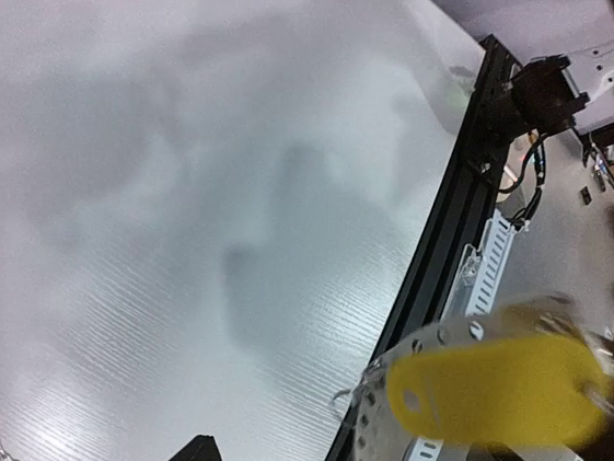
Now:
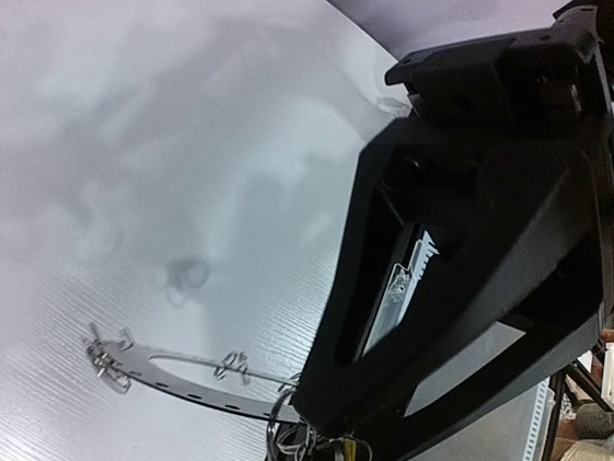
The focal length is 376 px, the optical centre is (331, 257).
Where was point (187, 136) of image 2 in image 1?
[242, 108]
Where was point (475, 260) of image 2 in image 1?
moved
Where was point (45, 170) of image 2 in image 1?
[84, 150]
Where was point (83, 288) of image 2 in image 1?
[131, 278]
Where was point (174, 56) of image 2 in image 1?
[223, 22]
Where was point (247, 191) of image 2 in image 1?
[310, 167]
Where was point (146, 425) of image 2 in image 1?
[201, 423]
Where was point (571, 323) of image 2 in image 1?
moved
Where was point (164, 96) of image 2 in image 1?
[214, 66]
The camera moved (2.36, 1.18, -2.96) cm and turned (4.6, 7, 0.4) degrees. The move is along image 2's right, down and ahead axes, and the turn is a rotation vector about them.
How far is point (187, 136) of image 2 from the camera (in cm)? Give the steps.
Match in image 1: (242, 108)
Lens distortion: too large to triangulate
Depth by eye ≈ 35.5 cm
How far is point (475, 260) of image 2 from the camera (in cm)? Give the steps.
Match in image 1: it moved, so can't triangulate
Depth by eye ≈ 6.8 cm
